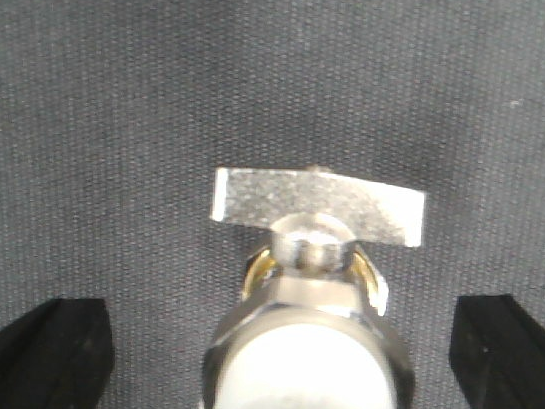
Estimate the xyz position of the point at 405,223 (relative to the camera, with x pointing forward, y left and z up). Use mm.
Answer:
(116, -31, -4)

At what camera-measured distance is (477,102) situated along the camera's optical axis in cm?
13.2

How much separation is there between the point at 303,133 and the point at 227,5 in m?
0.043

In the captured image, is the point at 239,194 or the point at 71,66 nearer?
the point at 239,194

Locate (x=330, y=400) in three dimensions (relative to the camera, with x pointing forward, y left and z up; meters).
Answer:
(0.084, -0.010, -0.033)

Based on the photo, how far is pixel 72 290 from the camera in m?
0.156

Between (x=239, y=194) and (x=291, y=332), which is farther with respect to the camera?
(x=239, y=194)

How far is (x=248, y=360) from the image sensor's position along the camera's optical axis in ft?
0.300

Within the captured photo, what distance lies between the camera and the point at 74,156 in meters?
0.148

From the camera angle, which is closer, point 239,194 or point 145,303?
point 239,194

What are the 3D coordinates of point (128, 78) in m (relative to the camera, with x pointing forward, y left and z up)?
(0.144, 0.042, 0.037)

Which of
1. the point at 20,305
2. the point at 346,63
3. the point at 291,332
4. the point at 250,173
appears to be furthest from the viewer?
the point at 20,305

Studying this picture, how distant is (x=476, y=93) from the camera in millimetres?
132

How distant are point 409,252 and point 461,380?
48 mm

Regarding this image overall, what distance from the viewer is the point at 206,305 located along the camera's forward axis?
15.3cm

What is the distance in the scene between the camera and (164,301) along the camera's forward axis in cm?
15.5

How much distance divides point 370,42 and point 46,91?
9.4 cm

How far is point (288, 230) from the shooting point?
107 mm

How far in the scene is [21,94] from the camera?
145mm

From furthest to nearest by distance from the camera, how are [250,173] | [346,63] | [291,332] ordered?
[346,63], [250,173], [291,332]

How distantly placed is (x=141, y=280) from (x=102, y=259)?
1.4cm

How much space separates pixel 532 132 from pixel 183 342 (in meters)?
0.119

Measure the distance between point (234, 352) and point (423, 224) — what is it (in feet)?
0.204
